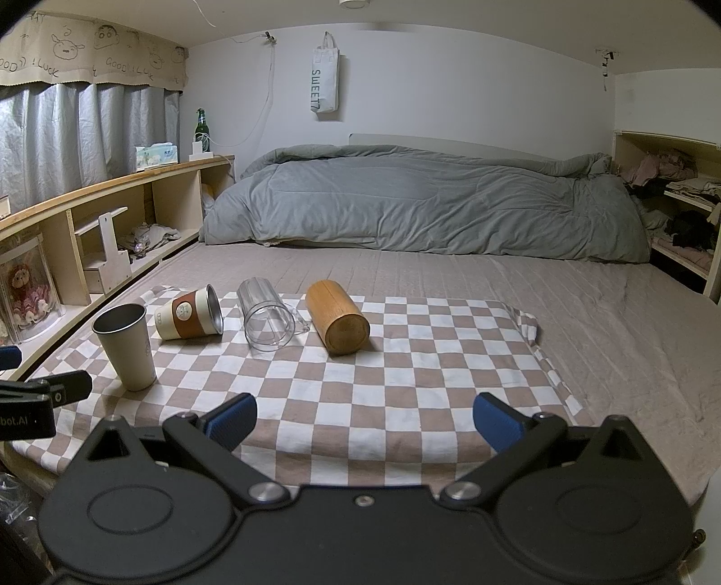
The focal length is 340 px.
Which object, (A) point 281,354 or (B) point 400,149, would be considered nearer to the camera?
(A) point 281,354

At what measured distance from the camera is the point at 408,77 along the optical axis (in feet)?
4.088

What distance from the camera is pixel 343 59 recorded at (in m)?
1.210

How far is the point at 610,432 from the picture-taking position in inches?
2.68

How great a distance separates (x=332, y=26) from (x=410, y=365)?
1555mm

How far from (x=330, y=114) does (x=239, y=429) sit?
1559mm

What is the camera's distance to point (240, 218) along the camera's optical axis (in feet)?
3.726

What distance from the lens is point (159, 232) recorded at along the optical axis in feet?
3.345

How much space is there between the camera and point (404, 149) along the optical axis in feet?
4.483

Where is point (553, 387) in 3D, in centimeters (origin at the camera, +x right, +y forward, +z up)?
(26.7, 42.0, -10.9)

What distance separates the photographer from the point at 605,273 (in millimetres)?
1031

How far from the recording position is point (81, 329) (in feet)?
1.833

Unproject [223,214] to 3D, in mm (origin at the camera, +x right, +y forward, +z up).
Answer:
(-530, 1128, 360)

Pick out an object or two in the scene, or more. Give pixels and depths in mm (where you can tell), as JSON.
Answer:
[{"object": "steel cup", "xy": [127, 346], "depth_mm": 350}, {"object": "bed", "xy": [608, 315], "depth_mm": 762}, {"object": "checked cloth", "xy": [383, 368], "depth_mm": 460}, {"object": "clear glass", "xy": [266, 319]}, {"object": "wooden cup", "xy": [338, 322], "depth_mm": 464}, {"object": "brown sleeve", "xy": [192, 318], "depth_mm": 476}]

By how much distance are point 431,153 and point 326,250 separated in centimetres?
68.4

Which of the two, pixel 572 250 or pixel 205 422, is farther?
pixel 572 250

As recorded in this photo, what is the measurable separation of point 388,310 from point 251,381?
0.284 metres

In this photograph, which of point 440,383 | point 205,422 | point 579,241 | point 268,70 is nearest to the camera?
point 205,422
